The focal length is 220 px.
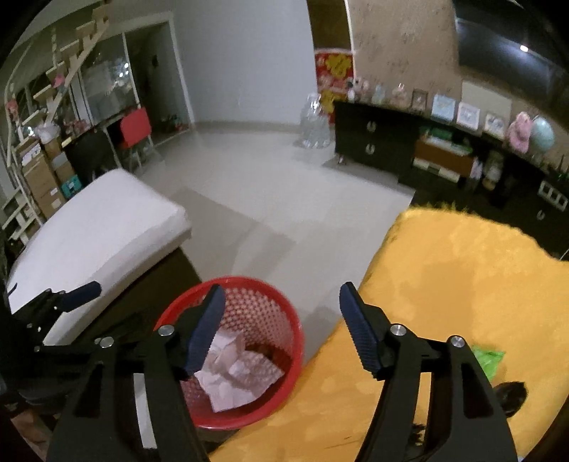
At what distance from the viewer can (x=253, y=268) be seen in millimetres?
837

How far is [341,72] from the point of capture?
4.200ft

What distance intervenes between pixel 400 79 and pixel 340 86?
48.3 centimetres

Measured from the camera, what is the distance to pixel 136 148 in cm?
196.2

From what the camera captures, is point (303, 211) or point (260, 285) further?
point (303, 211)

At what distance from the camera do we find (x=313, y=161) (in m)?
1.450

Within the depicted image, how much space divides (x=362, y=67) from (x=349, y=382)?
1.746 meters

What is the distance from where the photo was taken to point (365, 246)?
84.3 centimetres

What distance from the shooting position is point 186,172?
166.8 cm

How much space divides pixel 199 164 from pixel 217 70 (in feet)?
4.769

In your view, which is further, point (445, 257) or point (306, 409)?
point (445, 257)

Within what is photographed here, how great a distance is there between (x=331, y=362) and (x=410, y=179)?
1195 millimetres

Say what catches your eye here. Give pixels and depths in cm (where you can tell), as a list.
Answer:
- table (462, 267): 26.2 cm
- seat (96, 227): 42.7 cm
- tissue (228, 377): 28.5 cm
- green wrapper (489, 359)
- basket (285, 320)

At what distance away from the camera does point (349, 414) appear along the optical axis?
0.160 metres

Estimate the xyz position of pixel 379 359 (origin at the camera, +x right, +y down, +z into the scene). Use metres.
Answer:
(0.034, 0.044, 0.063)

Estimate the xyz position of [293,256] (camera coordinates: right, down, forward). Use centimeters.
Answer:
(4.1, 8.9, 85.7)

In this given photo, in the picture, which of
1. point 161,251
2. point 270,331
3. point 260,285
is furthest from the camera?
point 161,251

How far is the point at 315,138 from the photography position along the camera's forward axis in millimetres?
1614
